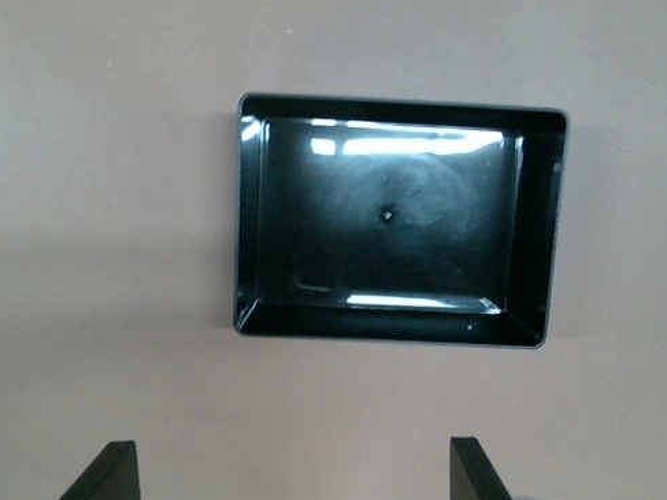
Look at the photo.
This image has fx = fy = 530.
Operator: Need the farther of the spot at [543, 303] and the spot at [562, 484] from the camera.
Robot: the spot at [562, 484]
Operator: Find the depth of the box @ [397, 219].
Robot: around 62.3cm
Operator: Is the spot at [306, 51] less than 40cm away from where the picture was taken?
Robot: no
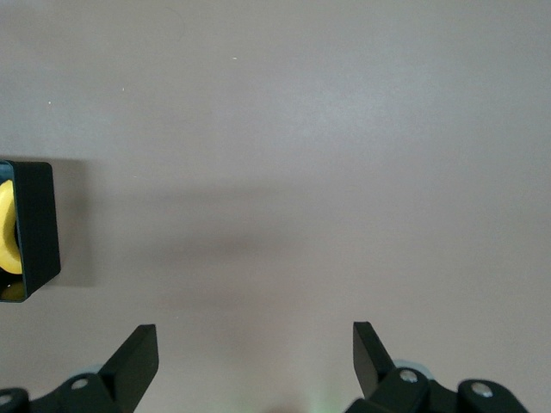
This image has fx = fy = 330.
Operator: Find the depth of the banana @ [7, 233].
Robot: around 57.1cm
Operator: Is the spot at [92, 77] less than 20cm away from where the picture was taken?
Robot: no
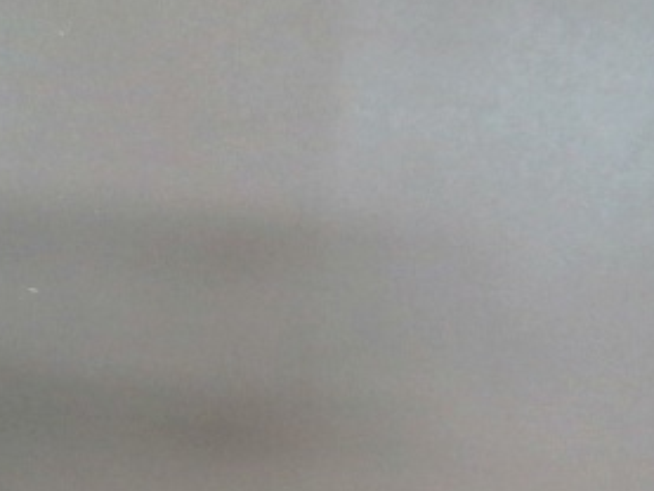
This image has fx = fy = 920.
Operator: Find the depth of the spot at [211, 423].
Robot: around 48.8cm
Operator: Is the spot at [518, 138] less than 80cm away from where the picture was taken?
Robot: yes
